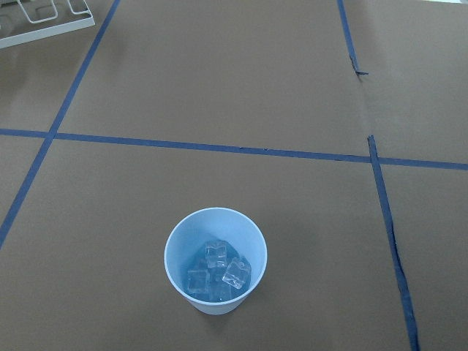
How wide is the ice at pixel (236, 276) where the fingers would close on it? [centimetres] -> Best guess: 2.1 cm.
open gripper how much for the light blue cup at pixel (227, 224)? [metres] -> Maybe 0.085 m.
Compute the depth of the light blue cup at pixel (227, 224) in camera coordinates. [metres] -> About 0.295 m.
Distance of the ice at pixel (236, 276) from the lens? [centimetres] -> I'd say 30.5 cm.
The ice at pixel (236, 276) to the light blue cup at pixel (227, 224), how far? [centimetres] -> Estimated: 4.9 cm.
